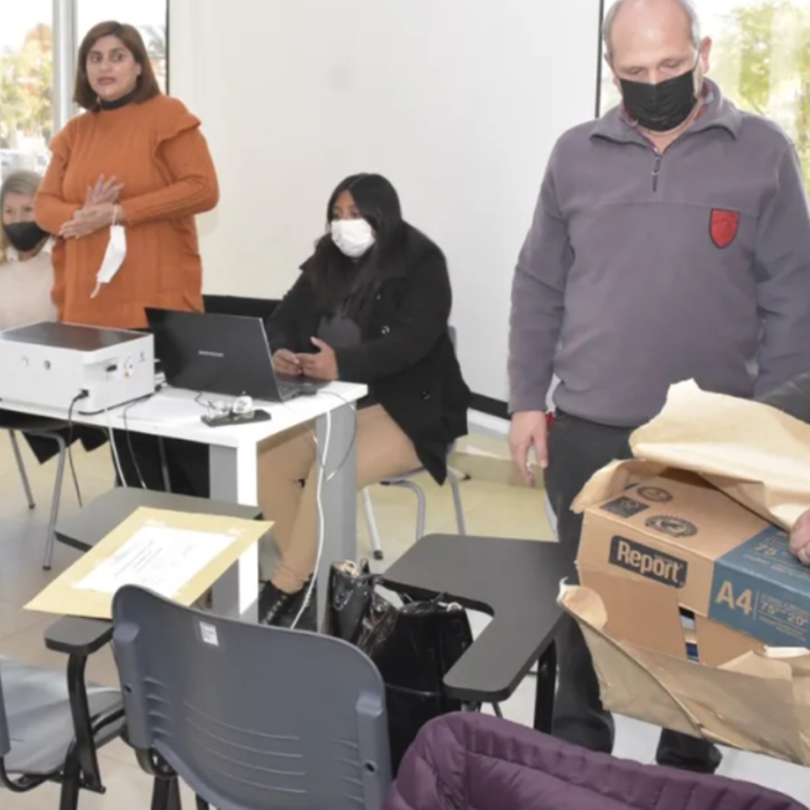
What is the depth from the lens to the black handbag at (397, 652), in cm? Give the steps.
Edges: (330, 567), (411, 742)
Actual size parallel to the image plane: about 28.9 cm
Size in the image = sqrt((411 - 330)^2 + (742 - 567)^2) = 193 px
Focal length: about 1220 px
Distance = focal length * actual size / size in the image = 1220 * 28.9 / 193 = 182.7 cm
